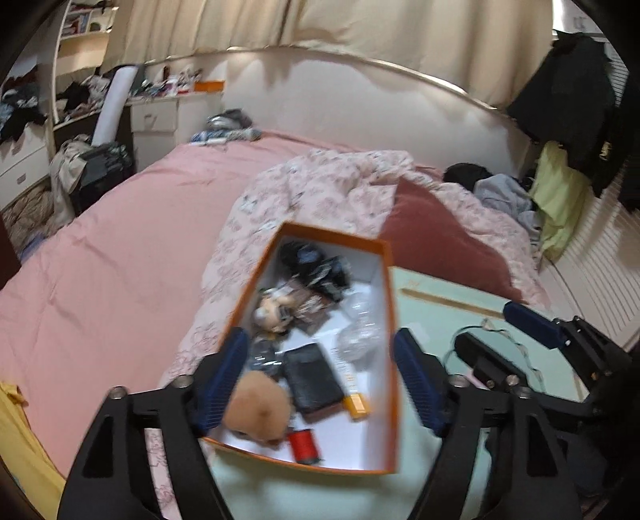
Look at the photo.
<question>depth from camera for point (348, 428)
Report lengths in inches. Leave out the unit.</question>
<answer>6.7</answer>
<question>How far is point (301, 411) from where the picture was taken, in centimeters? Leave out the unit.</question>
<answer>16.7</answer>
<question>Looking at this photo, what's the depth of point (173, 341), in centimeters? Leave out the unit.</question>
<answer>34.5</answer>
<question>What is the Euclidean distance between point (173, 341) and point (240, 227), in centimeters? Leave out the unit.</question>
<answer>31.7</answer>
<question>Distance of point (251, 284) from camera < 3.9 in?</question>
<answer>No.</answer>
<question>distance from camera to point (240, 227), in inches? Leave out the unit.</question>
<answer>22.3</answer>
